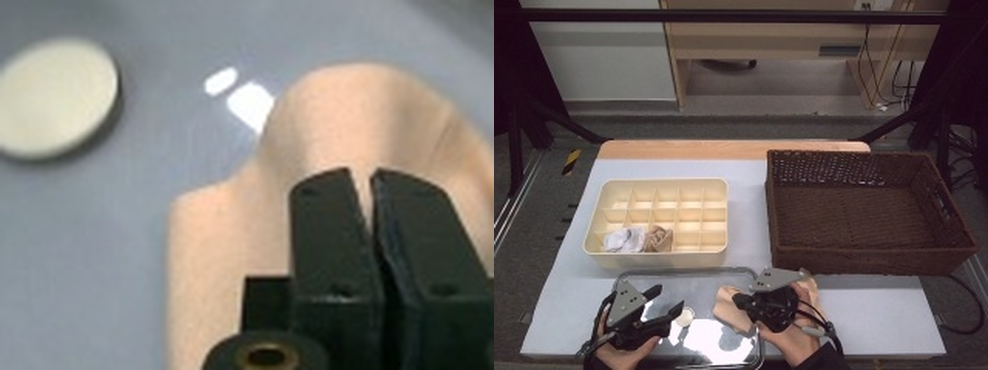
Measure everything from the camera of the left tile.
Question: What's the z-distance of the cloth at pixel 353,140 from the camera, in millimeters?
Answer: It's about 118 mm away.

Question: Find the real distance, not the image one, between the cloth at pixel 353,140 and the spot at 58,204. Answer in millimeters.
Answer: It comes to 86 mm.

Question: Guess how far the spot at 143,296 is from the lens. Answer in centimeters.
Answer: It's about 16.2 cm away.

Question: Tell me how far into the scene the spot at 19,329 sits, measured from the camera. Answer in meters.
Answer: The depth is 0.164 m.

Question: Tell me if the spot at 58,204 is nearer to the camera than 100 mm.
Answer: Nope

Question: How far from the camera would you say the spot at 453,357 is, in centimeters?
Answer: Around 7.2 cm.

